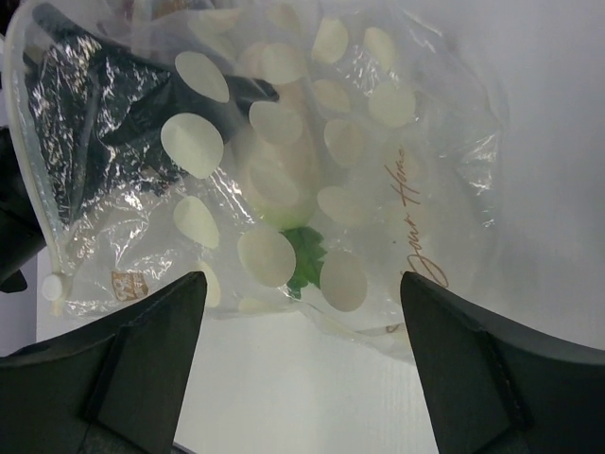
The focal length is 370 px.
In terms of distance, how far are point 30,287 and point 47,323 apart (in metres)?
0.10

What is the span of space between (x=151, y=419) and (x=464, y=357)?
82 mm

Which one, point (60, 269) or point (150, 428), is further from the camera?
point (60, 269)

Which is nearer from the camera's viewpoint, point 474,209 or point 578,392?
point 578,392

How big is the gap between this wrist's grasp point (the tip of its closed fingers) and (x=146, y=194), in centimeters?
10.2

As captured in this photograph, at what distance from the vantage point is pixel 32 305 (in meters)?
0.72

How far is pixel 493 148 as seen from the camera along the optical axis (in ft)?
0.73

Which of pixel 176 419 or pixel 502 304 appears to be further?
pixel 502 304

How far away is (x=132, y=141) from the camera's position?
18.5 cm

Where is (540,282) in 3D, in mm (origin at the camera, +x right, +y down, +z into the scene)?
(131, 29, 205)

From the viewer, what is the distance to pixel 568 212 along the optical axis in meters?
0.20

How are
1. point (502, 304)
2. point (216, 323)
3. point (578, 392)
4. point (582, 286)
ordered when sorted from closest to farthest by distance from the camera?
point (578, 392) < point (582, 286) < point (502, 304) < point (216, 323)

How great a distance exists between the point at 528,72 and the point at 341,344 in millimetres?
218

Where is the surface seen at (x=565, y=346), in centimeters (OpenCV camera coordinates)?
(5.3, 2.4, 7.5)

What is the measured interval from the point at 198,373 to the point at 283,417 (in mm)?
122

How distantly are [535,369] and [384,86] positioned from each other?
228 mm

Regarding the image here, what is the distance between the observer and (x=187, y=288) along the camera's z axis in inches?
4.94

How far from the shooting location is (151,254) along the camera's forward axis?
8.10 inches

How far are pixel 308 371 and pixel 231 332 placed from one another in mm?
98

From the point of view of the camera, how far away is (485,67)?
0.23 m

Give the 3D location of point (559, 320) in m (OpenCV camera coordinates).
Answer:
(0.138, 0.048, 0.199)

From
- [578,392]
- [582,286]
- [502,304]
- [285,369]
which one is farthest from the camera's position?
[285,369]

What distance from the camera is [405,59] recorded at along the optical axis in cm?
25.3

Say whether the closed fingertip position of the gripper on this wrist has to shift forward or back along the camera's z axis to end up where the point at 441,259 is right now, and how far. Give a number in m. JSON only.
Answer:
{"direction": "forward", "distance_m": 0.083}

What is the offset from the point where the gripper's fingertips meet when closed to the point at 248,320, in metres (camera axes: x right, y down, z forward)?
(-0.053, 0.064, 0.199)

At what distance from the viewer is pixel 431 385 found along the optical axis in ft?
0.38

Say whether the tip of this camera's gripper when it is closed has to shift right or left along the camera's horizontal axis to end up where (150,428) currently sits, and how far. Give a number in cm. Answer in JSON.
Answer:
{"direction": "left", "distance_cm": 3.9}
